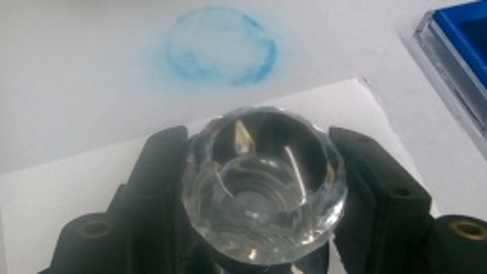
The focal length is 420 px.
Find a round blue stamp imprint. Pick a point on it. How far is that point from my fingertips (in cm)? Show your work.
Where the fingertips would meet: pixel (256, 174), depth ≈ 11.2 cm
Round blue stamp imprint: pixel (219, 44), depth ≈ 18.3 cm
Ahead = object depth - fingertip depth = 18.3 - 11.2 = 7.1 cm
Right of the fingertips ≈ -1.1 cm
Down from the fingertips ≈ -5.3 cm
Total distance = √(ahead² + right² + down²) = √(7.1² + (-1.1)² + (-5.3)²) = 8.9 cm
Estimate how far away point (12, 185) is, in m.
0.15
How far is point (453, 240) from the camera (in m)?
0.07
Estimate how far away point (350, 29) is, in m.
0.19
